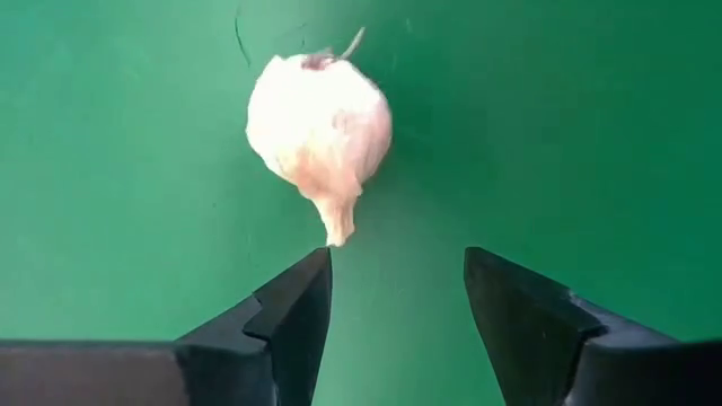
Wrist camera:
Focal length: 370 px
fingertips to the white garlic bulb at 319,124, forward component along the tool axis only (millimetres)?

14mm.

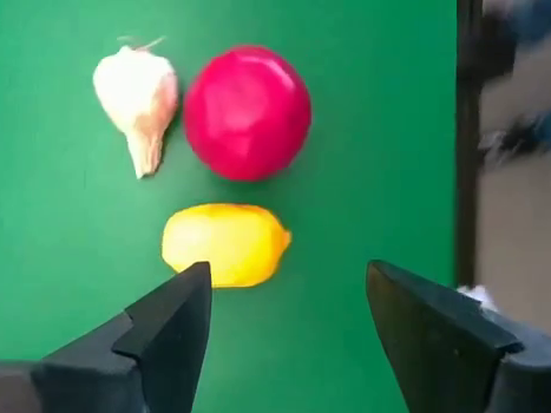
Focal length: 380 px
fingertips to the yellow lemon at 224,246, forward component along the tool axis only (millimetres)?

88mm.

